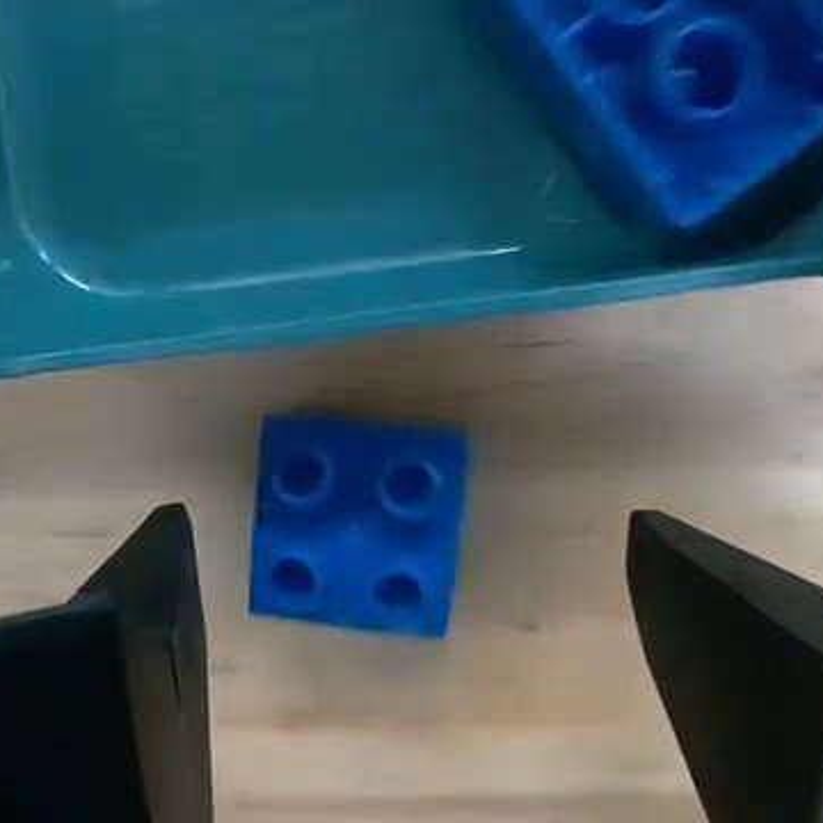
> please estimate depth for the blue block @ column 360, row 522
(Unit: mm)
120mm.
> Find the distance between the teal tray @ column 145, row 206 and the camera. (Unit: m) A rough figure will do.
0.13m.
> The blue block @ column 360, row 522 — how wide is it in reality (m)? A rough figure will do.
0.03m.
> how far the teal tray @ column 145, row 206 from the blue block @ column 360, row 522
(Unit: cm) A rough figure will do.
7cm.
